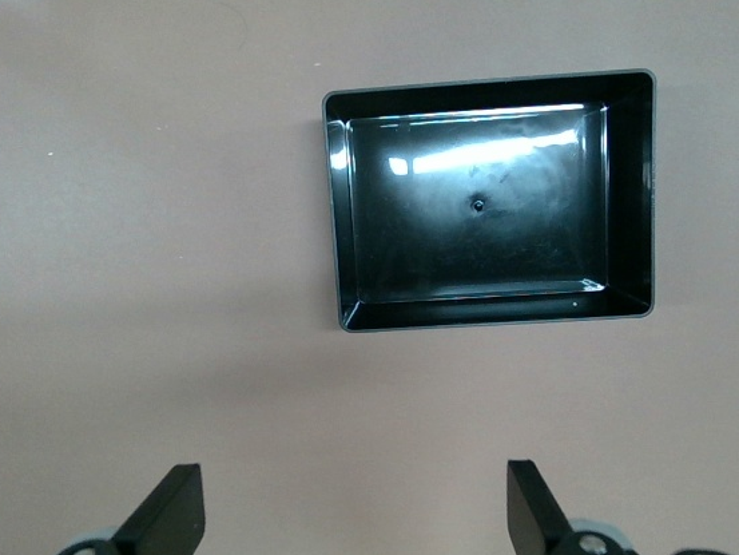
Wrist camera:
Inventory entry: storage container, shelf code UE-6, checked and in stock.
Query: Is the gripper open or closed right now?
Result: The gripper is open, with its two fingers wide apart.
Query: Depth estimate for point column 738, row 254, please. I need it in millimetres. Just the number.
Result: 590
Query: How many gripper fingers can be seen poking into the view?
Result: Two gripper fingers can be seen.
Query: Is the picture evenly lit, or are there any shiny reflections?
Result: Bright glare on a shiny surface
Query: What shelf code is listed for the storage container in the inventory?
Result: UE-6
